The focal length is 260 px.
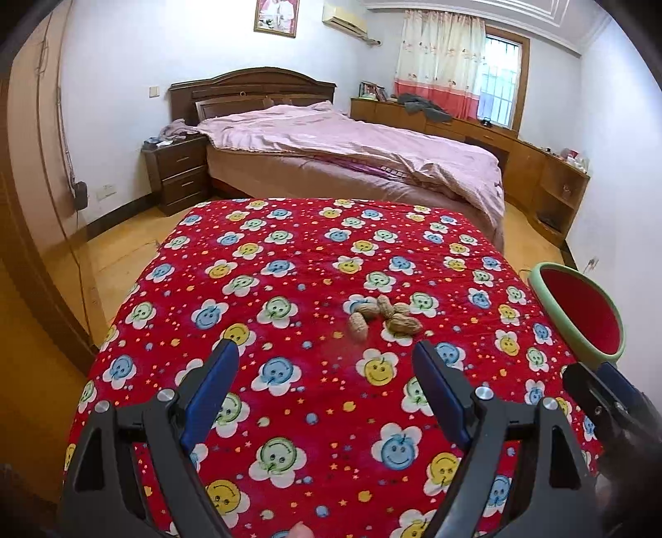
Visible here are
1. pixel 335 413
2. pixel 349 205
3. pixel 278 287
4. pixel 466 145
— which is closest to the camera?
pixel 335 413

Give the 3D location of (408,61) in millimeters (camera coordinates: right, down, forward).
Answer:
(1142, -2997, 2518)

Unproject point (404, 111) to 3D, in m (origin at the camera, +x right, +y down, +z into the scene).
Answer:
(1.002, -2.138, 2.762)

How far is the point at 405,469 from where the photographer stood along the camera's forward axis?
0.446 ft

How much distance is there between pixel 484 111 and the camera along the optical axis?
7.975 ft

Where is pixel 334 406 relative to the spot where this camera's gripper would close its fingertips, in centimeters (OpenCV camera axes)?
(0.5, 6.7, 4.8)

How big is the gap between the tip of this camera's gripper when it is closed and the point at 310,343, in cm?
10.0

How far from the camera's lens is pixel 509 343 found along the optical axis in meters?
0.227

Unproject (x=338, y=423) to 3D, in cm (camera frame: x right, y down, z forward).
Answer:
(0.8, 11.2, 16.7)

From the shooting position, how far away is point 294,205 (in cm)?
44.7

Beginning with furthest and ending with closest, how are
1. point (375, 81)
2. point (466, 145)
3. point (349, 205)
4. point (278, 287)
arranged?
point (375, 81) > point (466, 145) > point (349, 205) > point (278, 287)

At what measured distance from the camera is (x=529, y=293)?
0.295 m

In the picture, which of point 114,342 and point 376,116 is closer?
point 114,342

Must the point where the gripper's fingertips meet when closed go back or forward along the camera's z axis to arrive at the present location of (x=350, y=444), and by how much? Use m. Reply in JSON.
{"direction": "forward", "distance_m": 0.023}

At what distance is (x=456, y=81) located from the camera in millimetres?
2304

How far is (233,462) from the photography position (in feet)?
0.442

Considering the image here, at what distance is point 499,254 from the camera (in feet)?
1.219

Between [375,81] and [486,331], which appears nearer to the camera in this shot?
[486,331]

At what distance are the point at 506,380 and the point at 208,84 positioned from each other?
242.4cm

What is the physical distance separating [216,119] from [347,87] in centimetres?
222.0

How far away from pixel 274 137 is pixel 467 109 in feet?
8.995

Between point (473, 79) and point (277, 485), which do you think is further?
point (473, 79)

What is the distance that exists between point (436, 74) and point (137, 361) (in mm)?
3923

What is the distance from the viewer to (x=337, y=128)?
1.715 m

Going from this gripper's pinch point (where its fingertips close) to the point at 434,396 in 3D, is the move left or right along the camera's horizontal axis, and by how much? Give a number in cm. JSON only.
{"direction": "right", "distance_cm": 4.2}

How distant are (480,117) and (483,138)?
50.1 cm

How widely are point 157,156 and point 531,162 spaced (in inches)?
138.08
